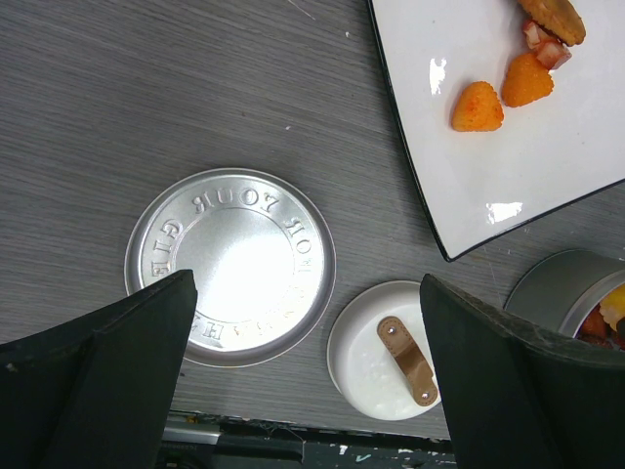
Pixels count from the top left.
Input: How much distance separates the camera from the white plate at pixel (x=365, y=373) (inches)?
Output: 10.8
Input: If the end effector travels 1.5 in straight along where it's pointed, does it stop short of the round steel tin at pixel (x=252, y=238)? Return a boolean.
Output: True
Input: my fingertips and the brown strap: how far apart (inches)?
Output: 5.9
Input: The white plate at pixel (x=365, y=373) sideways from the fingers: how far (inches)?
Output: right by 1.6
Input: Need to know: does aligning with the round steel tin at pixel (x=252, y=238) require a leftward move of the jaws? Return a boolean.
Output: True
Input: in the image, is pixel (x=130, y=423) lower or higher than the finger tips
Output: Lower
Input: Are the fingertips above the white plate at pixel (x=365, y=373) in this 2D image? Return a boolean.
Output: True
